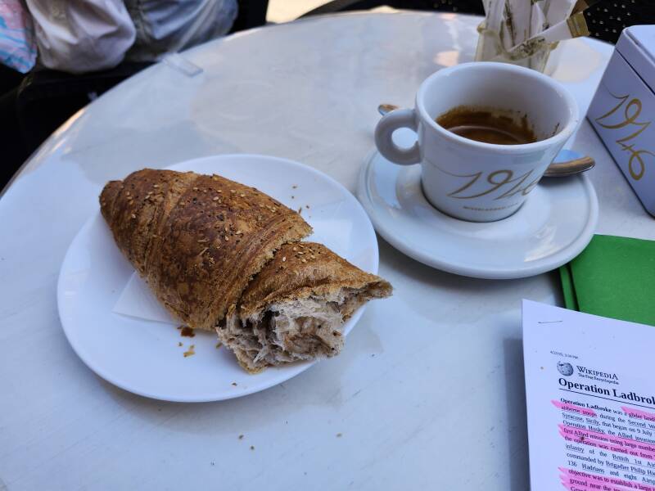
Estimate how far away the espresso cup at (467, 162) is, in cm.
26.3
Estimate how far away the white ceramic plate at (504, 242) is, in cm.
28.0
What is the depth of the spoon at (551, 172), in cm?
29.9
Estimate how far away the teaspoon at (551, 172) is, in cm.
29.9
